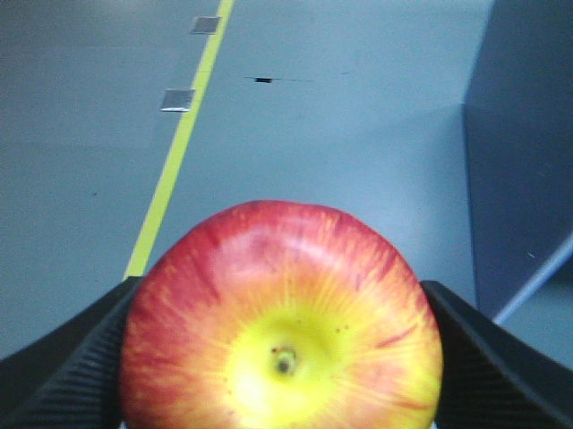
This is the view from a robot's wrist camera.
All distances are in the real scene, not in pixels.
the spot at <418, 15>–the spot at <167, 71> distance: 102 cm
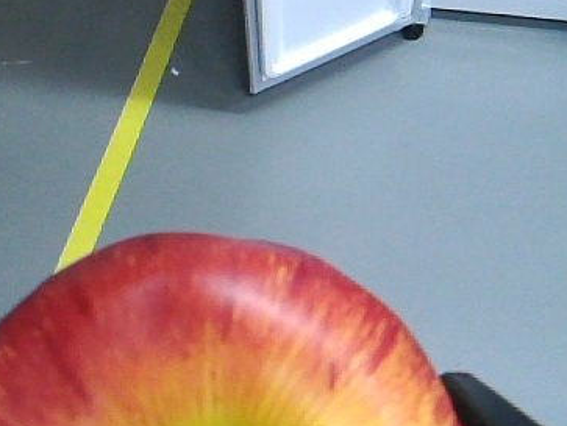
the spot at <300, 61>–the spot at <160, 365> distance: 143 cm
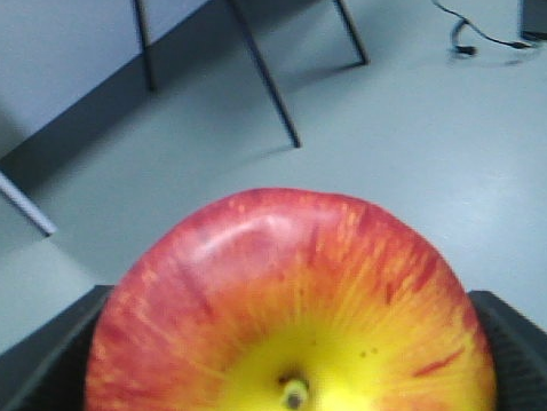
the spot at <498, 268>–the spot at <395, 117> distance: 49 cm
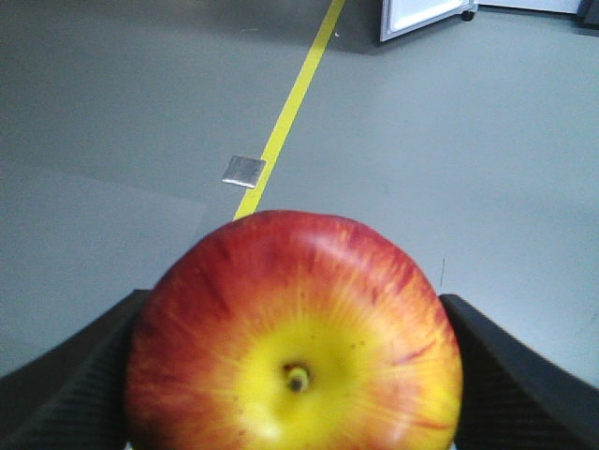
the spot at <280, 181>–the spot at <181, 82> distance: 62 cm
